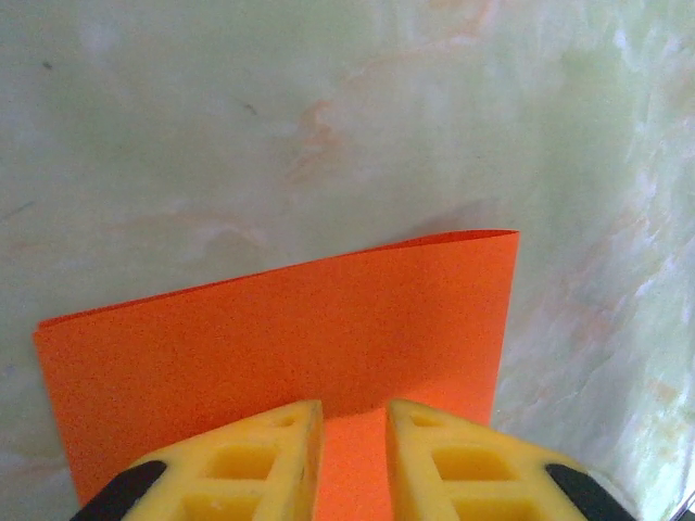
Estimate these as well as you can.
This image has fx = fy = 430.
1. camera view, up or down, to get the fingers pointed at the orange sheet seen at x=358, y=330
up
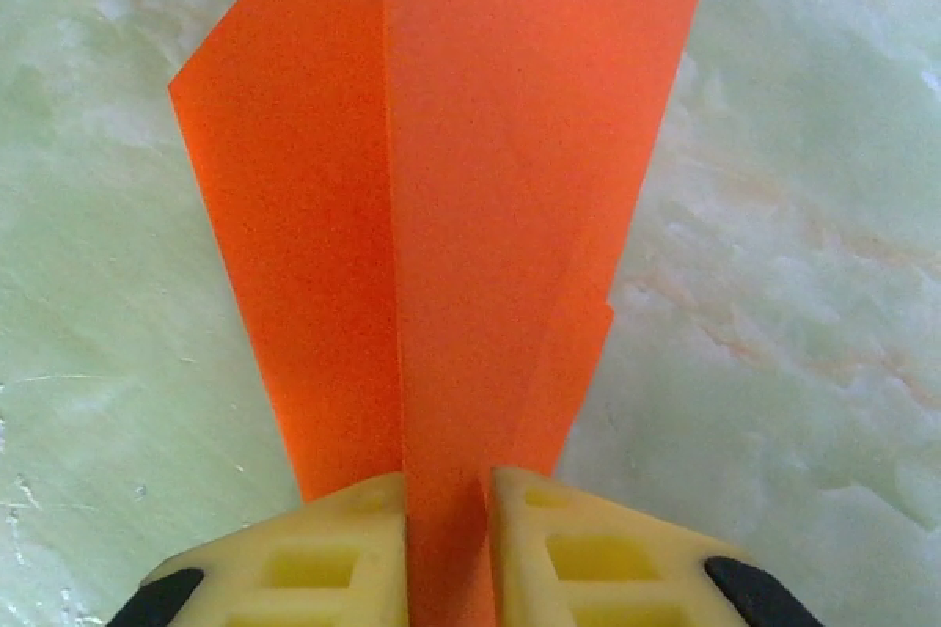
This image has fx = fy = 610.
2. camera view, up or down, to get the fingers pointed at the orange paper seen at x=418, y=110
up
